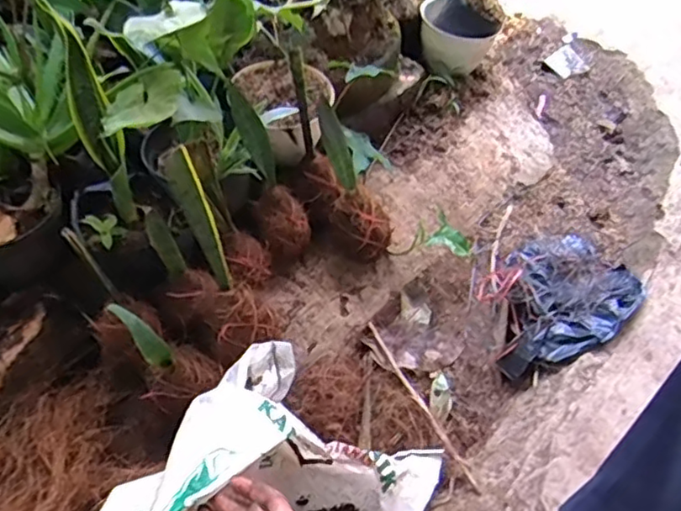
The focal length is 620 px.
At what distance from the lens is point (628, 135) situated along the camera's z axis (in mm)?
1119

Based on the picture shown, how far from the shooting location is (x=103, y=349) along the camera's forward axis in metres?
0.74

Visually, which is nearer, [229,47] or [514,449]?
[514,449]

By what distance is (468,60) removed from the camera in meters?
1.11

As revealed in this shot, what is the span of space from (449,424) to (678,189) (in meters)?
0.55

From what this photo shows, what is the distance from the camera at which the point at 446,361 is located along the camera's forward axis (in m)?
0.85

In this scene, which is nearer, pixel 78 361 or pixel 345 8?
pixel 78 361

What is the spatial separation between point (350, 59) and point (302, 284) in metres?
0.37

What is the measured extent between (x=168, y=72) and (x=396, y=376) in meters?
0.47

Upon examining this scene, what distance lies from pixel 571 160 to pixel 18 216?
86.2 cm

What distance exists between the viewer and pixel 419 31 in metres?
1.09

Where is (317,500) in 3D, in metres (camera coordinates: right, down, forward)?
(-0.028, 0.295, 0.745)

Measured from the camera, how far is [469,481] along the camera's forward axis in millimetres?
723

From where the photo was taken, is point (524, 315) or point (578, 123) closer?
point (524, 315)

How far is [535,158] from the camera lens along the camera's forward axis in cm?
104.6

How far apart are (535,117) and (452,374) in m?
0.55

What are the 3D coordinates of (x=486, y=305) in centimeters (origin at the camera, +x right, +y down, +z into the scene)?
(21.2, 7.3, 90.0)

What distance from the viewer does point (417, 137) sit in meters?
1.06

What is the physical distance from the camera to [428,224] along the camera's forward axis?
3.127 feet

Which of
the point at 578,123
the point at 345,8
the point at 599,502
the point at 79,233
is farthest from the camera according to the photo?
the point at 578,123

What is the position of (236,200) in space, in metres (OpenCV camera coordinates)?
(-0.141, -0.075, 0.841)

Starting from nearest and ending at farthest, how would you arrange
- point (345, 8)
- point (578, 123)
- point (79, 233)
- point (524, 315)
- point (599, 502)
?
point (599, 502) → point (79, 233) → point (524, 315) → point (345, 8) → point (578, 123)

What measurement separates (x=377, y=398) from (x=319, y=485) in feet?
0.44
